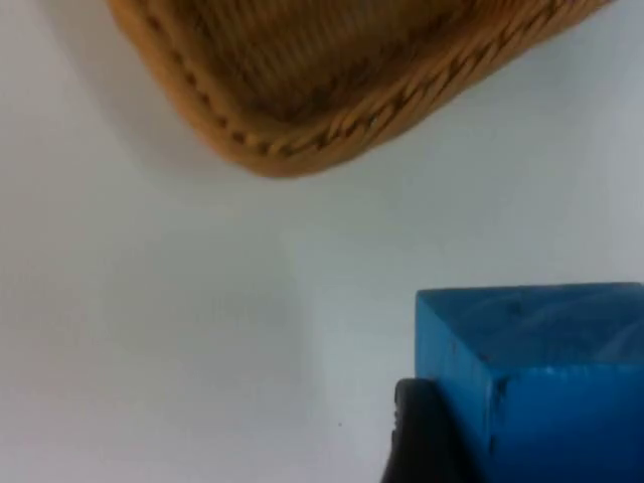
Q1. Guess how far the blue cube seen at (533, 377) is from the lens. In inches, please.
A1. around 3.3 inches

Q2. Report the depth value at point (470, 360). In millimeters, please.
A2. around 94 millimeters

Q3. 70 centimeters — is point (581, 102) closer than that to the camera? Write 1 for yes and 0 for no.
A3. 1

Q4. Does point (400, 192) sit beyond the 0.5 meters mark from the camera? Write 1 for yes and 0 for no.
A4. 0

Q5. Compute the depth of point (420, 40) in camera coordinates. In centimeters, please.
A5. around 26.8 centimeters

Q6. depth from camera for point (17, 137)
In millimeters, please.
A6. around 240 millimeters

